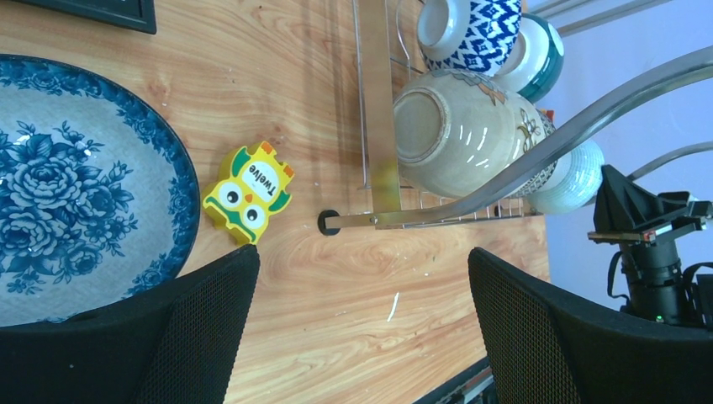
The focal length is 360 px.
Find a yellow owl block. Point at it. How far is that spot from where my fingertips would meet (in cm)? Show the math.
Where the fingertips would meet: pixel (361, 251), depth ≈ 14.9 cm
Yellow owl block: pixel (245, 197), depth ≈ 25.3 cm
Ahead = object depth − fingertip depth = 25.3 − 14.9 = 10.4 cm
Right of the fingertips ≈ -8.1 cm
Down from the fingertips ≈ -2.4 cm
Straight-line distance = √(ahead² + right² + down²) = √(10.4² + (-8.1)² + (-2.4)²) = 13.4 cm
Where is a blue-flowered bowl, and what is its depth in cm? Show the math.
Position in the image: (467, 29)
Edges: (418, 37), (515, 37)
Size in pixels = 515 − 418 = 97 px
True size ≈ 9.3 cm
Distance = focal length × true size ÷ size in pixels = 360 × 9.3 ÷ 97 = 34.5 cm
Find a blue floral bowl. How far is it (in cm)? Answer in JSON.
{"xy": [100, 197], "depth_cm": 19.5}
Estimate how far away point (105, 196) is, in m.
0.196
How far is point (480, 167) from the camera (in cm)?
28.5
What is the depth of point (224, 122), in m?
0.266
